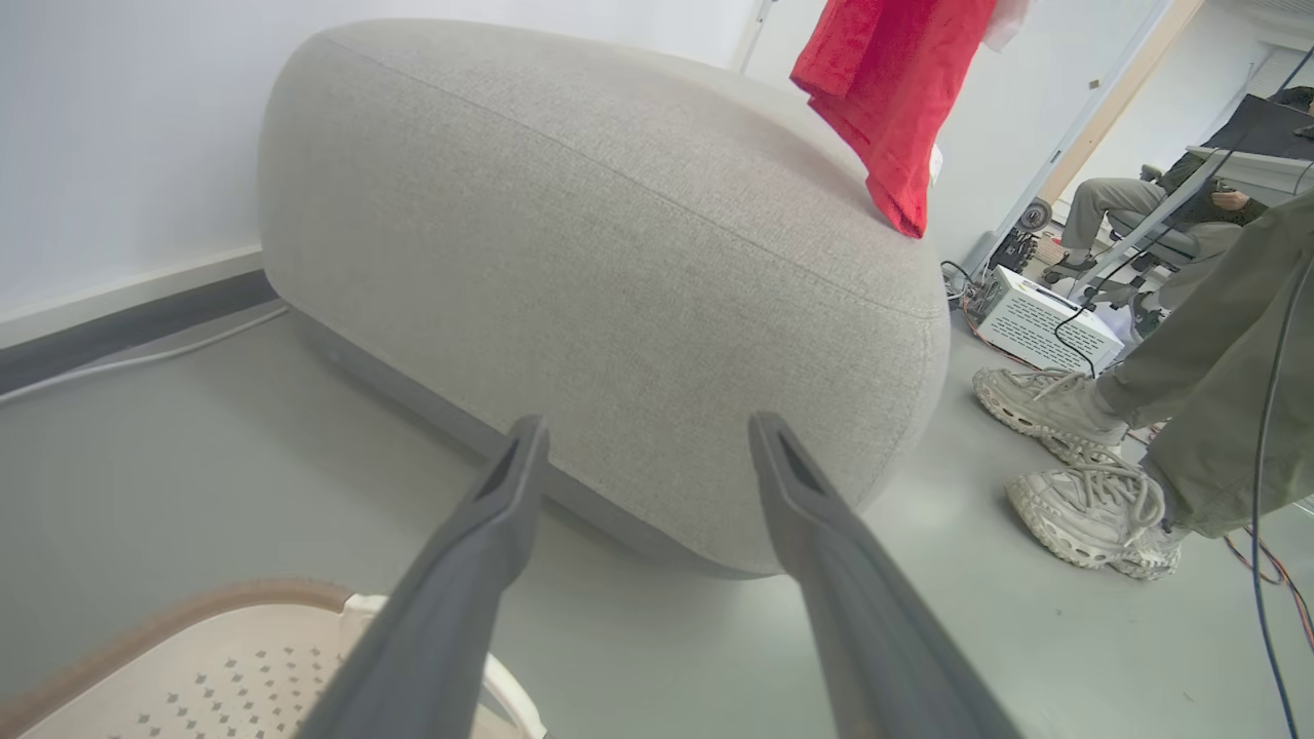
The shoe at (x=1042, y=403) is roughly 14.1 centimetres across.
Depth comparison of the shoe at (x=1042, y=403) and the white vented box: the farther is the white vented box.
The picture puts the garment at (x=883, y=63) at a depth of 33.7 centimetres.
